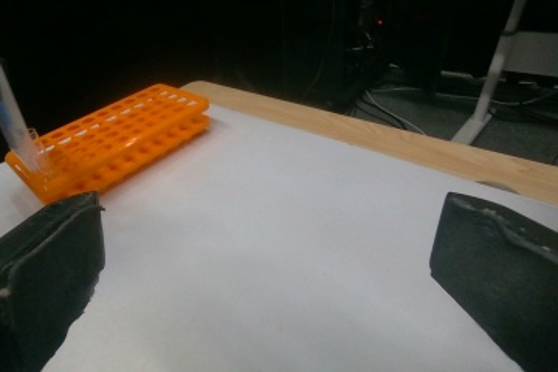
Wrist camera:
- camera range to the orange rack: 0.419 m
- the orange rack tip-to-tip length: 0.240 m
